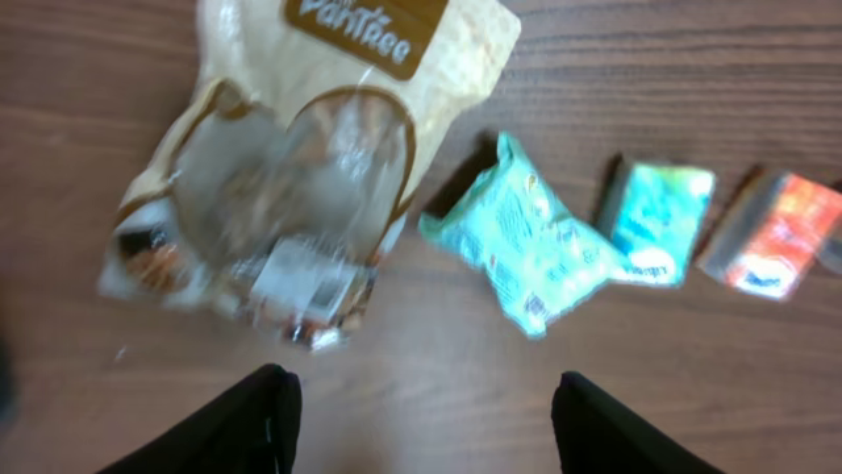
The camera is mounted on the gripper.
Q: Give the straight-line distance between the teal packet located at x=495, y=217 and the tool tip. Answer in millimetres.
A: approximately 148 mm
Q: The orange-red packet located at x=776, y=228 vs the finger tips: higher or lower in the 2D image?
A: higher
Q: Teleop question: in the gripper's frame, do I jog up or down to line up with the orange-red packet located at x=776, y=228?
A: down
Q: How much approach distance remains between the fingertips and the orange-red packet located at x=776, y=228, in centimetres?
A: approximately 16.2 cm
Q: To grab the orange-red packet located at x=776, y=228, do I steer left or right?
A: right
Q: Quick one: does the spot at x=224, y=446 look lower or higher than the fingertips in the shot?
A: lower
